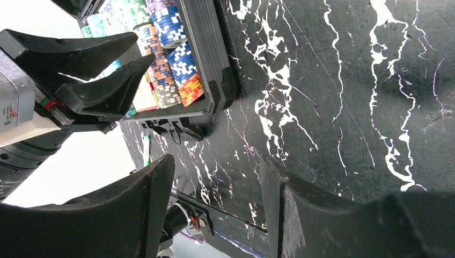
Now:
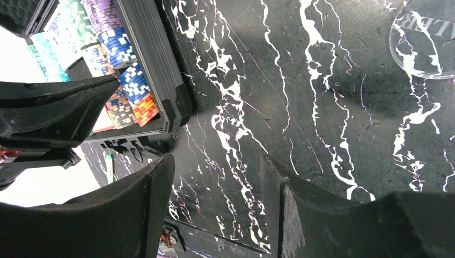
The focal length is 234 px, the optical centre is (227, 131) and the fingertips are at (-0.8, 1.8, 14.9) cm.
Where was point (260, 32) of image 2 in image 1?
[319, 12]
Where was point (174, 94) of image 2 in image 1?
[220, 76]
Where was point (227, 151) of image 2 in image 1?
[268, 138]
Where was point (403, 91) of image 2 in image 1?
out of view
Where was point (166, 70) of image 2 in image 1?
[214, 51]
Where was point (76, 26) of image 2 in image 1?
[131, 5]
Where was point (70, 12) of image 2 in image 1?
out of view
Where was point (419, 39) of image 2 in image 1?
out of view
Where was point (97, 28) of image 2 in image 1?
[151, 6]
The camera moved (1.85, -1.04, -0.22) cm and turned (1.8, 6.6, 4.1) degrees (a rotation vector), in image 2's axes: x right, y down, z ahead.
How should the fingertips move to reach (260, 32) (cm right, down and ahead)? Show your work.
Match in image 1: (319, 12)
Lens distortion: small
With the camera's turn undone = (319, 12) rotated by (-1.8, -6.6, -4.1) degrees = (280, 20)
Disparity in x = 280 - 260 = 20 px
Pixels from centre = 280 - 227 = 53 px
Depth = (focal length · move right - pixels from centre · move ahead) / disparity = (234 · 1.85 - 53 · (-0.22)) / 20 = (432.9 - (-11.66)) / 20 = 444.56 / 20 = 22.2 cm
Right of the camera = (x - centre x) · depth / focal length = (260 - 227) · 22.2 / 234 = 3.1 cm
Down from the camera = (y - centre y) · depth / focal length = (32 - 131) · 22.2 / 234 = -9.4 cm
From the fingertips = (right, down, depth) - fingertips = (3.1, -9.4, 22.2) - (-0.8, 1.8, 14.9) = (3.9, -11.2, 7.3) cm
Is that point where the fingertips would close? no
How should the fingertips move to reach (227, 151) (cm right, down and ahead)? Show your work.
Match in image 1: (268, 138)
Lens distortion: small
With the camera's turn undone = (268, 138) rotated by (-1.8, -6.6, -4.1) degrees = (241, 143)
Disparity in x = 241 - 227 = 14 px
Pixels from centre = 241 - 227 = 14 px
Depth = (focal length · move right - pixels from centre · move ahead) / disparity = (234 · 1.85 - 14 · (-0.22)) / 14 = (432.9 - (-3.08)) / 14 = 435.98 / 14 = 31.1 cm
Right of the camera = (x - centre x) · depth / focal length = (227 - 227) · 31.1 / 234 = 0.0 cm
Down from the camera = (y - centre y) · depth / focal length = (151 - 131) · 31.1 / 234 = 2.7 cm
From the fingertips = (right, down, depth) - fingertips = (0.0, 2.7, 31.1) - (-0.8, 1.8, 14.9) = (0.8, 0.9, 16.2) cm
Is that point where the fingertips would close? no
